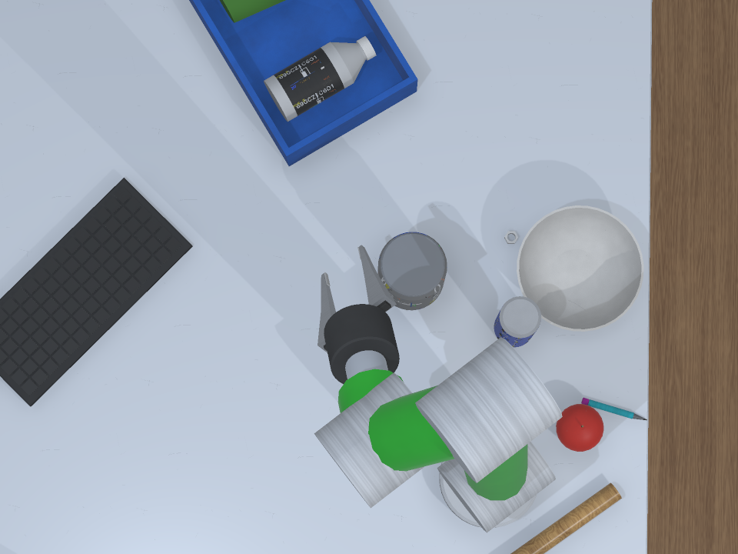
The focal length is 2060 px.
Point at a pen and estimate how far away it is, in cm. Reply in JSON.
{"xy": [611, 408], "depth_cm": 271.6}
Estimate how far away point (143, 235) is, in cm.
274.1
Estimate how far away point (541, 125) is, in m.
2.774
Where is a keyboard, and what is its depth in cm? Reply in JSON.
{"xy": [83, 288], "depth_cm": 273.2}
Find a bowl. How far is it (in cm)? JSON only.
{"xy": [580, 268], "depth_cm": 274.5}
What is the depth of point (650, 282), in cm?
357.6
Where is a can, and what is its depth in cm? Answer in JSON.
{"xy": [517, 321], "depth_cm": 260.6}
